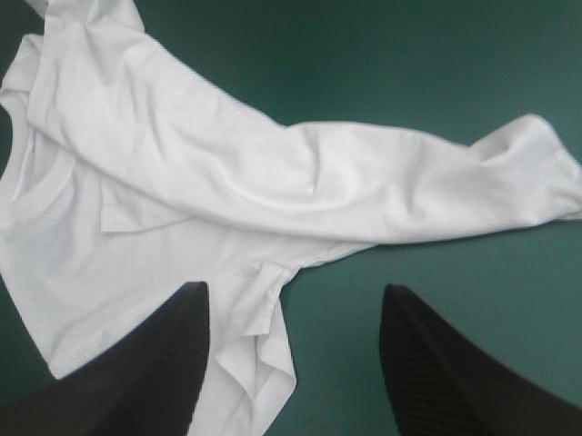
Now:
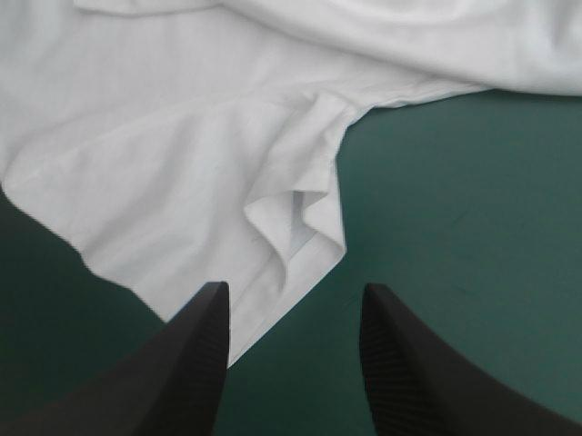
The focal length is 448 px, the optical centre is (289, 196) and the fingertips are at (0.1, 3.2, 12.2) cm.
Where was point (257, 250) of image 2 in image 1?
[232, 390]
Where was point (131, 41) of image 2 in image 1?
[139, 248]
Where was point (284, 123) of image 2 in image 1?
[243, 288]
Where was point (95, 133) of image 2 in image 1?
[114, 316]
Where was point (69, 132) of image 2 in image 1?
[96, 318]
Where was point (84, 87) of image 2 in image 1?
[106, 285]
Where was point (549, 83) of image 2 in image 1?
[410, 235]
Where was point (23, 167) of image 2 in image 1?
[64, 349]
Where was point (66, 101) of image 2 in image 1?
[94, 296]
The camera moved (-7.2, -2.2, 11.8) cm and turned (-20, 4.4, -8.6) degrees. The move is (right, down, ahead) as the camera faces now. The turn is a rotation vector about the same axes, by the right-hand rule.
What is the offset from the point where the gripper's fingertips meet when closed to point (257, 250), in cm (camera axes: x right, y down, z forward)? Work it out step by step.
In image 1: (232, 390)
Lens distortion: small
Without the rotation = (232, 390) rotated by (20, -4.4, 8.6) degrees = (187, 212)
Shift in x = 187 - 257 = -70 px
Pixels from centre = 187 - 289 = -102 px
Depth = (focal length * move right - pixels from centre * move ahead) / shift = (448 * (-7.2) - (-102) * 11.8) / (-70) = (-3225.6 - (-1203.6)) / (-70) = -2022 / (-70) = 28.9 cm
Right of the camera = (x - centre x) * depth / focal length = (257 - 289) * 28.9 / 448 = -2.1 cm
Down from the camera = (y - centre y) * depth / focal length = (250 - 196) * 28.9 / 448 = 3.5 cm
Offset = (right, down, depth) - fingertips = (-2.1, 3.5, 28.9) - (0.1, 3.2, 12.2) = (-2.2, 0.3, 16.7) cm
Would closing now pinch that exact spot? no
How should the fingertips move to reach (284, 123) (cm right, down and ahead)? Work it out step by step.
In image 1: (243, 288)
Lens distortion: small
Without the rotation = (243, 288) rotated by (20, -4.4, 8.6) degrees = (207, 120)
Shift in x = 207 - 284 = -77 px
Pixels from centre = 207 - 289 = -82 px
Depth = (focal length * move right - pixels from centre * move ahead) / shift = (448 * (-7.2) - (-82) * 11.8) / (-77) = (-3225.6 - (-967.6)) / (-77) = -2258 / (-77) = 29.3 cm
Right of the camera = (x - centre x) * depth / focal length = (284 - 289) * 29.3 / 448 = -0.3 cm
Down from the camera = (y - centre y) * depth / focal length = (123 - 196) * 29.3 / 448 = -4.8 cm
Offset = (right, down, depth) - fingertips = (-0.3, -4.8, 29.3) - (0.1, 3.2, 12.2) = (-0.4, -8.0, 17.1) cm
Would closing now pinch that exact spot? no
